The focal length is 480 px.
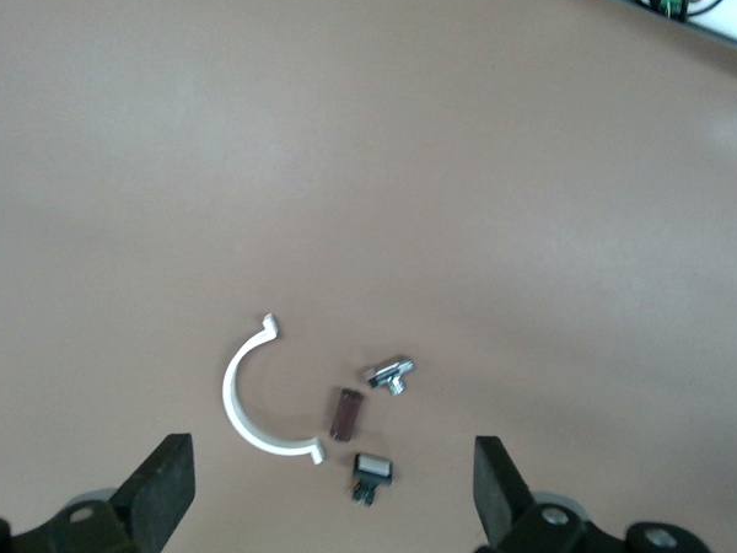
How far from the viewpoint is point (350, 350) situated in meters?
0.607

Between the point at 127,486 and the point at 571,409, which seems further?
the point at 571,409

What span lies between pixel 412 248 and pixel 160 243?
12.26 inches

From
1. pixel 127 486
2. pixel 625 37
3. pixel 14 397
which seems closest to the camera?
pixel 127 486

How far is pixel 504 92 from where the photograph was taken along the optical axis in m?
0.570

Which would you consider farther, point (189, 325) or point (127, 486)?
point (189, 325)

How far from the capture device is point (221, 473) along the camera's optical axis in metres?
0.625

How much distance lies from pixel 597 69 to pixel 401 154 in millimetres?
254

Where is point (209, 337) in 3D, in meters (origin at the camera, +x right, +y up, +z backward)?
(-0.202, -0.077, -0.601)

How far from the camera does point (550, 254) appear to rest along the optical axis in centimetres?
59.6

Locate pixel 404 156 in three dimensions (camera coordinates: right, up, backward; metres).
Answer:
(0.044, 0.144, -0.577)

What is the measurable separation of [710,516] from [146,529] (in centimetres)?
79.2

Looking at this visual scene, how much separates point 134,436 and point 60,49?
48.4cm

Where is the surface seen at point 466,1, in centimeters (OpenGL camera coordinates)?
(11.4, 32.0, -55.6)

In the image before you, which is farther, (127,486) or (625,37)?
(625,37)

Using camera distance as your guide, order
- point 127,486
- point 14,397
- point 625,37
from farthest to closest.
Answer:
point 14,397 > point 625,37 > point 127,486

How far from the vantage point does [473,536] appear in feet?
2.111

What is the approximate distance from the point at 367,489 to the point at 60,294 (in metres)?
0.463

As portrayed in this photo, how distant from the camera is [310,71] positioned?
563 millimetres

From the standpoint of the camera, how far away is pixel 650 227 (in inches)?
23.42

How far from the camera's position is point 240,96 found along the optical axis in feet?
1.852

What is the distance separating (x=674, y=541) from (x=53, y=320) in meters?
0.680

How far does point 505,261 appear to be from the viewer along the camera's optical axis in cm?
59.6
